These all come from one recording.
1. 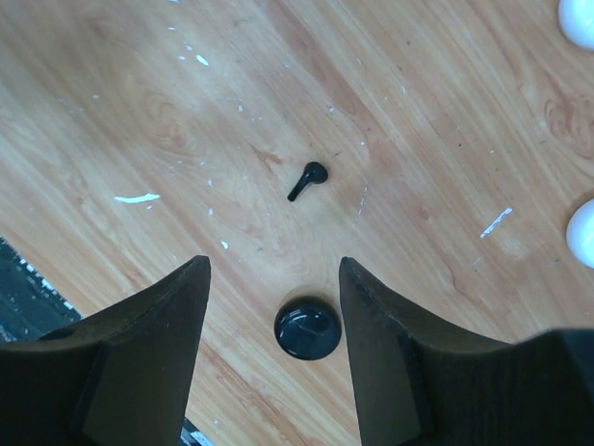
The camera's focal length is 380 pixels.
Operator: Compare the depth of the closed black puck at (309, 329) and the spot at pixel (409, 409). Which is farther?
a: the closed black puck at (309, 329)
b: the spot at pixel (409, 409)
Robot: a
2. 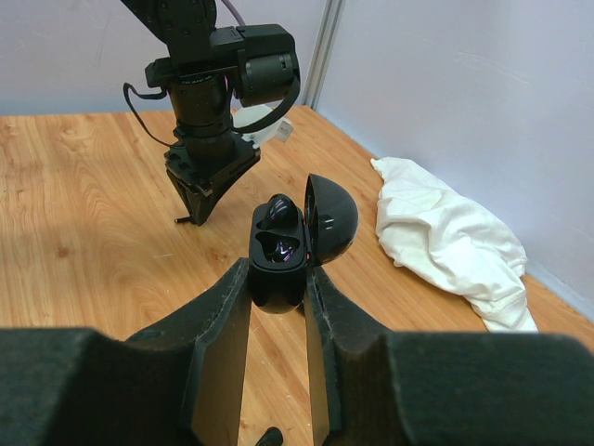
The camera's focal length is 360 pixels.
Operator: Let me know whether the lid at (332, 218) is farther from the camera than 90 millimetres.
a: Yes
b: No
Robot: a
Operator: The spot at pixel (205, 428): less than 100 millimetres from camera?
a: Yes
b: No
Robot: a
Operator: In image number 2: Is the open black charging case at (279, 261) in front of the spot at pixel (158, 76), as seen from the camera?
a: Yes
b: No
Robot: a
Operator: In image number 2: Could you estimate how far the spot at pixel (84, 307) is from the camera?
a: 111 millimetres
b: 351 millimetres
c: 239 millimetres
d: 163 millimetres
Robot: b
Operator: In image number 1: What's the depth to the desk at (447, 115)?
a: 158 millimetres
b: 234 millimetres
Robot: b
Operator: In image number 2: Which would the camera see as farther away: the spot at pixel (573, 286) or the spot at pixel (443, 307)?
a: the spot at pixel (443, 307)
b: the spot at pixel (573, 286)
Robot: b
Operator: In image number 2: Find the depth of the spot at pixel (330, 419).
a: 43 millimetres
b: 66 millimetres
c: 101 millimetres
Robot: b
